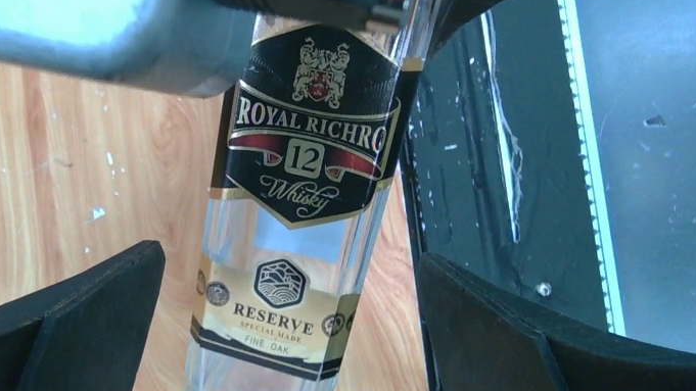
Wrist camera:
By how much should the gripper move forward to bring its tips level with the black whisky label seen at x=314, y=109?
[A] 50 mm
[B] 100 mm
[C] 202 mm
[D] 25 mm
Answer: D
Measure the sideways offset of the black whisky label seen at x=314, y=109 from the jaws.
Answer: 7 mm to the right
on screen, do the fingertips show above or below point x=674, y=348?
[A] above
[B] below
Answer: A
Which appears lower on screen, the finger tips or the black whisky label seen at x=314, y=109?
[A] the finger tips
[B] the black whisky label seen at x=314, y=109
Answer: A
